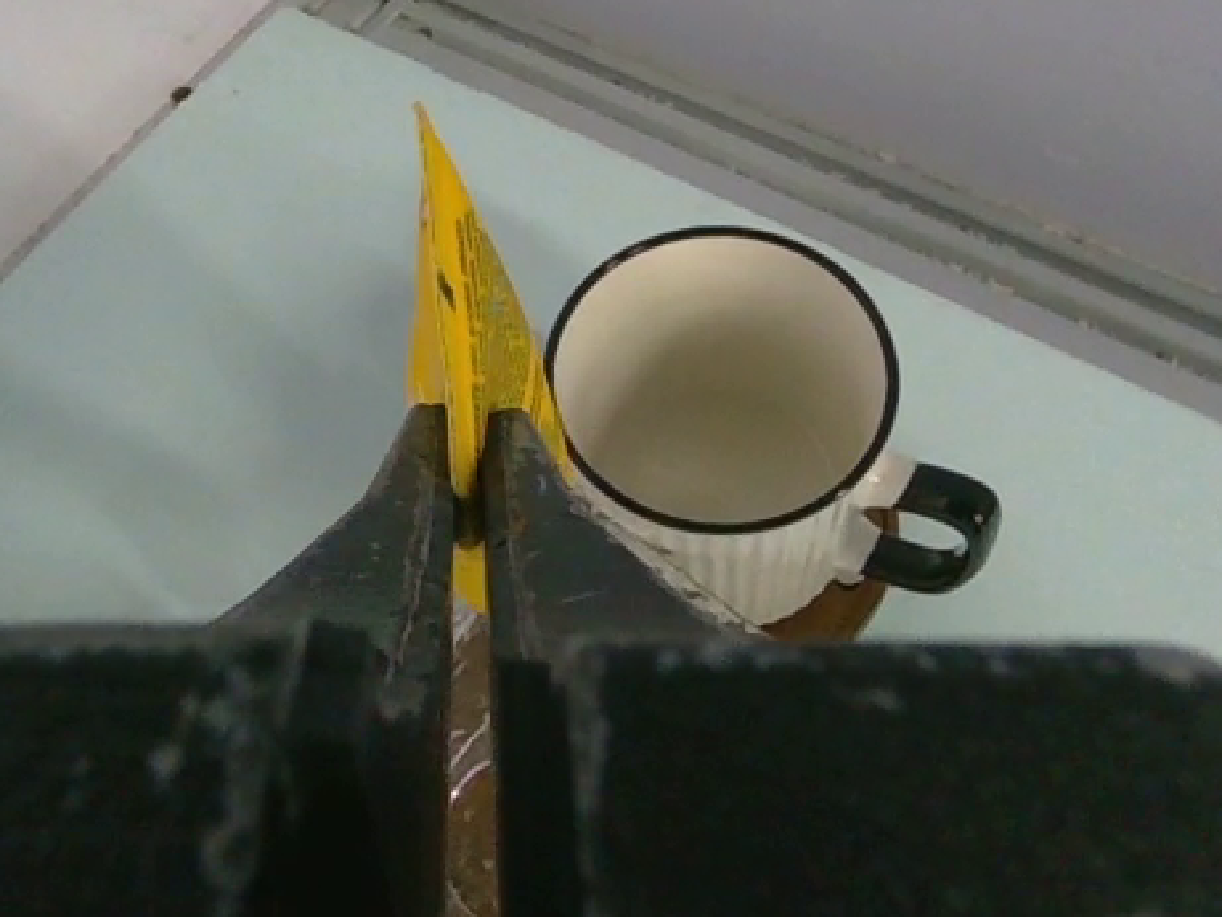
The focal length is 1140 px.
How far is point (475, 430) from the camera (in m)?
0.134
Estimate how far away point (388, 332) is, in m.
0.466
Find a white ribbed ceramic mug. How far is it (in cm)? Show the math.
Pixel: (719, 353)
Edges: (634, 246), (846, 582)
Span in pixels = sqrt((846 - 634)^2 + (582 - 246)^2) = 397 px
Real span ≈ 11.5 cm
Distance = focal length * real span / span in pixels = 1140 * 11.5 / 397 = 33.0 cm
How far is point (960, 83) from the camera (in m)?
0.451
